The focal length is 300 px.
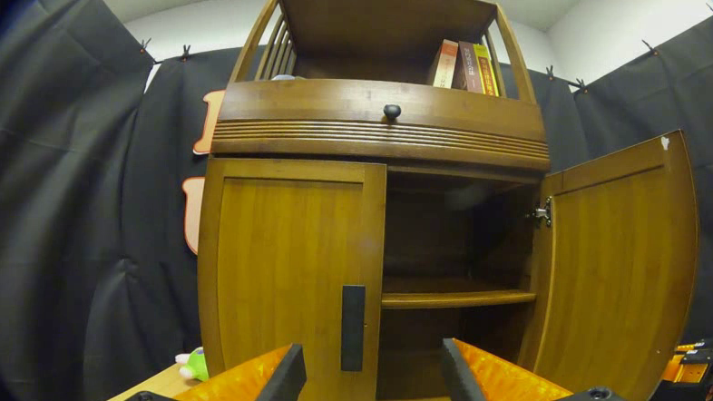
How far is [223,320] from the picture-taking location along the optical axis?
379 mm

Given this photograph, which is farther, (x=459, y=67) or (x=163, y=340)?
(x=163, y=340)

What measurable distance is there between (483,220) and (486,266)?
0.133 meters

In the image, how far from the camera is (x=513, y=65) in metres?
0.513

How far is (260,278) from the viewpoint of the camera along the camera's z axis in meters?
0.395

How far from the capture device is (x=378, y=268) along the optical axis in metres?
0.402

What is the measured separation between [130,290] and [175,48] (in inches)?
52.85

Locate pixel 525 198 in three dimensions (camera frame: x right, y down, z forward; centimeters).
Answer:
(31.4, -0.8, 47.5)

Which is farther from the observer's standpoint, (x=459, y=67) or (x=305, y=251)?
(x=459, y=67)

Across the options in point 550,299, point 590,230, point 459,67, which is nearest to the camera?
point 590,230

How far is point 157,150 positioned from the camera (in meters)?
0.941

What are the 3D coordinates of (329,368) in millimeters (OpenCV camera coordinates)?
(-44, 292, 375)

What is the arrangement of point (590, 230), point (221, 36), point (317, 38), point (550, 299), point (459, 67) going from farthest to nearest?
1. point (221, 36)
2. point (317, 38)
3. point (459, 67)
4. point (550, 299)
5. point (590, 230)

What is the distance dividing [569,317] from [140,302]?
4.081 ft

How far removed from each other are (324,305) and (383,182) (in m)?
0.220

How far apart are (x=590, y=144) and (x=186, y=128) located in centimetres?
173.3

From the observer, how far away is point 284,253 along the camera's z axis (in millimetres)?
403

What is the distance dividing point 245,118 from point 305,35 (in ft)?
1.886

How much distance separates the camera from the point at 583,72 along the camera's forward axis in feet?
4.563

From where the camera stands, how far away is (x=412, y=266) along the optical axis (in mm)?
745

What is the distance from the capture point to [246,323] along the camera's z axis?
381 millimetres

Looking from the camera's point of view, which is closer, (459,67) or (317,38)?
(459,67)

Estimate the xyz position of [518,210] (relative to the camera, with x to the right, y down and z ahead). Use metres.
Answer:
(0.314, 0.020, 0.501)
